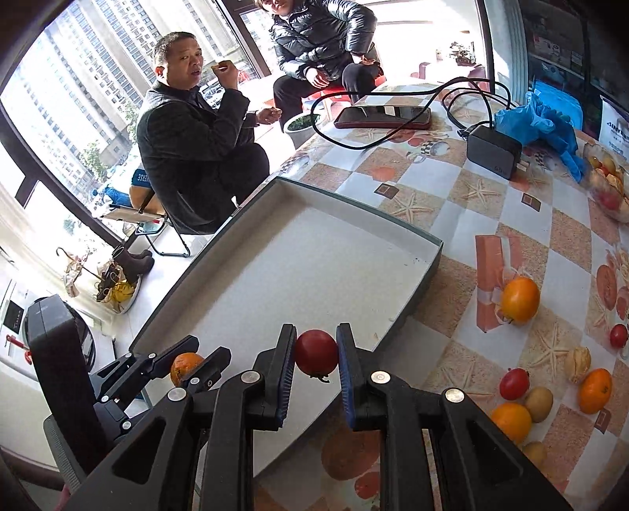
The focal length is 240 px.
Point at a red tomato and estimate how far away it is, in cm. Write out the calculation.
Location: (315, 346)
Edges: (301, 370), (331, 336)
Span in the image = √((331 - 301)² + (370 - 336)²) = 45 px
True span ≈ 2.1 cm
Distance = focal length · true span / span in the image = 240 · 2.1 / 45 = 11.2 cm
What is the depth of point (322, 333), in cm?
10.9
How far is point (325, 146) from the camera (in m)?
0.343
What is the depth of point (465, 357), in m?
0.149
